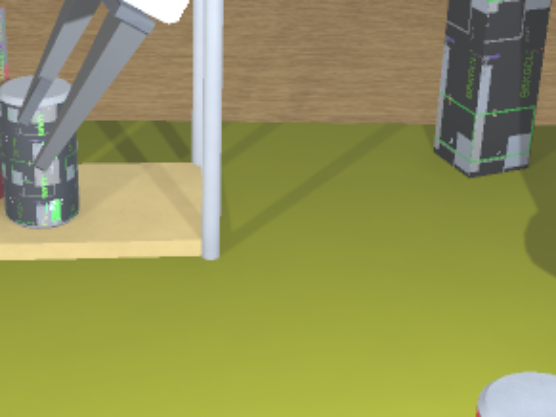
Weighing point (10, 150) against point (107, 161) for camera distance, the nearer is point (10, 150).
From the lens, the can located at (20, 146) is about 1.027 m away.
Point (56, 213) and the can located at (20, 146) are 0.070 m apart.
